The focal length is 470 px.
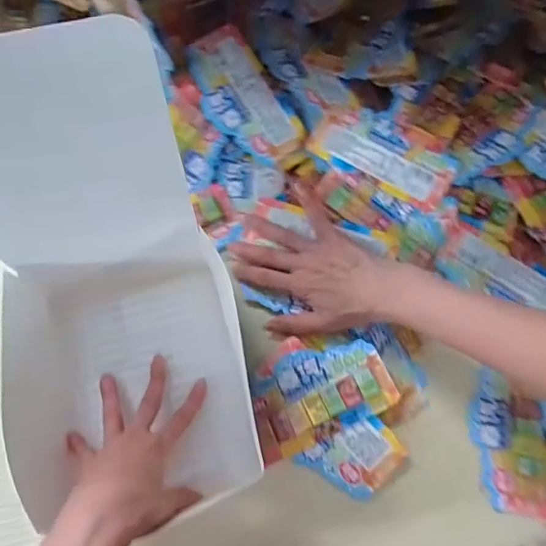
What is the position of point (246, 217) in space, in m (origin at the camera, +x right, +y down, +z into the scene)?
(-0.027, -0.057, 0.477)

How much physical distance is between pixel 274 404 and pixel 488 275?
0.807 ft

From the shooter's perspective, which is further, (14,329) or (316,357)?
(316,357)

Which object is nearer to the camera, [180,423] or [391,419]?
[180,423]

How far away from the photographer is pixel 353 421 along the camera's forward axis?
420mm

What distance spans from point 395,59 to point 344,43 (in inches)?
2.16

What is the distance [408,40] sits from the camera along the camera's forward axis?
0.484 m

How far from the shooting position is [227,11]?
0.497 m

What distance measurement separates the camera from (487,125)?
19.07 inches

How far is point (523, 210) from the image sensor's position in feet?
1.618

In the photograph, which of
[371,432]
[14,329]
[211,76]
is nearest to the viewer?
[14,329]

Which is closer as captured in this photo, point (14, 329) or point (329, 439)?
point (14, 329)

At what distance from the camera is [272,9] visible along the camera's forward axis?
50.8 cm

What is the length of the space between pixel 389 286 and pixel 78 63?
311 millimetres

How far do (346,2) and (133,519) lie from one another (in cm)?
51.5

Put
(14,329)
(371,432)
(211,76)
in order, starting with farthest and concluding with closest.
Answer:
(211,76)
(371,432)
(14,329)

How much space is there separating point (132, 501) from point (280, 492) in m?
0.202

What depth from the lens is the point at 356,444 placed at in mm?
416

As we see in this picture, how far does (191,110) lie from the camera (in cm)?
47.6

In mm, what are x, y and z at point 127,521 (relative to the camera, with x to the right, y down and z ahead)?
(-93, 159, 298)

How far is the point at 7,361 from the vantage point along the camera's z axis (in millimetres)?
340

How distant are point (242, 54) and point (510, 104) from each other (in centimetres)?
29.3

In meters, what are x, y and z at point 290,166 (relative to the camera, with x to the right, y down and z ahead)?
(0.019, -0.115, 0.502)
